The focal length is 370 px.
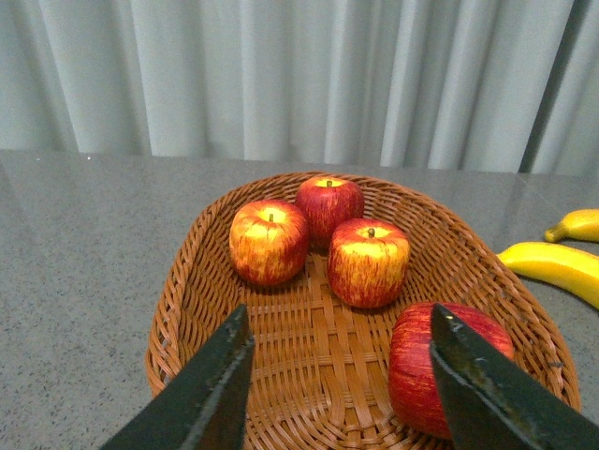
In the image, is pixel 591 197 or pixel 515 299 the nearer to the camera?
pixel 515 299

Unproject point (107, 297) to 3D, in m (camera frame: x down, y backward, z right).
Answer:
(0.059, -0.328, -0.170)

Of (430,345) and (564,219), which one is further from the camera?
(564,219)

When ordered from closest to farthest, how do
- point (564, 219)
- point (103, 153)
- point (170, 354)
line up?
point (170, 354) → point (564, 219) → point (103, 153)

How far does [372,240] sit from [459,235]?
8.9 cm

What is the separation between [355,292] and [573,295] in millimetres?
228

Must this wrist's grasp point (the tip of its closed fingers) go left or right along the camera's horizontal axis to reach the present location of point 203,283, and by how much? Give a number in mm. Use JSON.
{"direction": "left", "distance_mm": 80}

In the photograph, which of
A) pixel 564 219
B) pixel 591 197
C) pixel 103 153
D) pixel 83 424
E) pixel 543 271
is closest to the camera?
pixel 83 424

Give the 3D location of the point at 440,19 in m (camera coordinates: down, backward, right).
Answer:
(-0.324, -0.568, 0.216)

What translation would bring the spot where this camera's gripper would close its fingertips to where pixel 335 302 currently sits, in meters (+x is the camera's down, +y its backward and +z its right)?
(0.039, -0.214, 0.022)

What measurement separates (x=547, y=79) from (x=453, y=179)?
206 mm

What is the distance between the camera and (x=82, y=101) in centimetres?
60.3

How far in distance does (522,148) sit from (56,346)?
0.701m

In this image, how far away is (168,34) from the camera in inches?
22.12

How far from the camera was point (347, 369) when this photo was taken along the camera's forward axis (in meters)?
0.257

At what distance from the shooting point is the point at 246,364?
0.280 feet

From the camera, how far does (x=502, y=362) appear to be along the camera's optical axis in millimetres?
75

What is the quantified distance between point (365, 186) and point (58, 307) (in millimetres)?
314

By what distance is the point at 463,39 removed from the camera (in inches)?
21.77

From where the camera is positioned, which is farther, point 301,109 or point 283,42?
point 301,109

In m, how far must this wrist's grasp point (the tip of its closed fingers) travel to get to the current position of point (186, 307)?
0.164

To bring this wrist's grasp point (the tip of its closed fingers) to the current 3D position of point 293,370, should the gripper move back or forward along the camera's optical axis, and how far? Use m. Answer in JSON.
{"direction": "forward", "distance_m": 0.150}

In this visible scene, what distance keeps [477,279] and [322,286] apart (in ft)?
0.417

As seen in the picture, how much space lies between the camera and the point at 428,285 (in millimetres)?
330

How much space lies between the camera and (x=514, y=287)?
0.833ft

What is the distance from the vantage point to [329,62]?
58.9 cm

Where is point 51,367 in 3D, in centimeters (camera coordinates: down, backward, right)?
(9.7, -26.1, -17.5)
